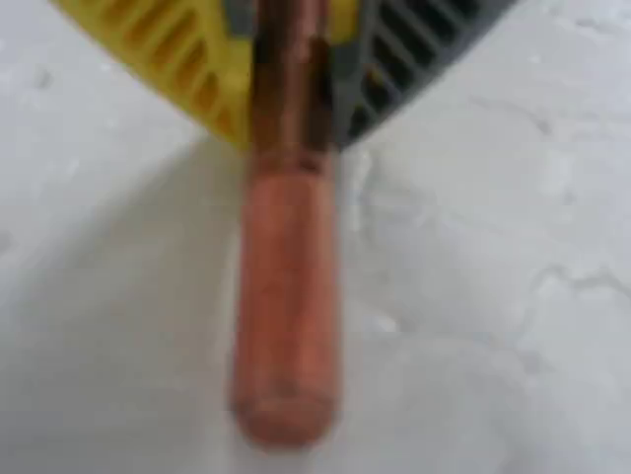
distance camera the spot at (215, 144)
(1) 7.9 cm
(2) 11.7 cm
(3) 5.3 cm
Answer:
2
